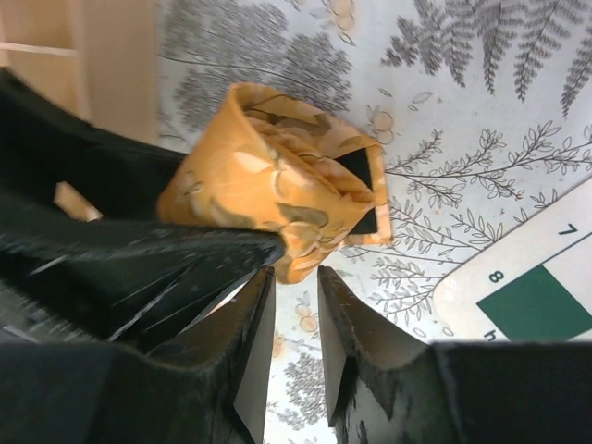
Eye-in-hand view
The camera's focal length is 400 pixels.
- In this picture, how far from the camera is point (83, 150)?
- 17.9 centimetres.
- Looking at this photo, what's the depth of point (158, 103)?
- 27.1 centimetres.
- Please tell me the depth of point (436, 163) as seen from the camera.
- 19.6 centimetres.
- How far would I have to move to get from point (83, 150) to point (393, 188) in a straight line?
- 15.0 centimetres.
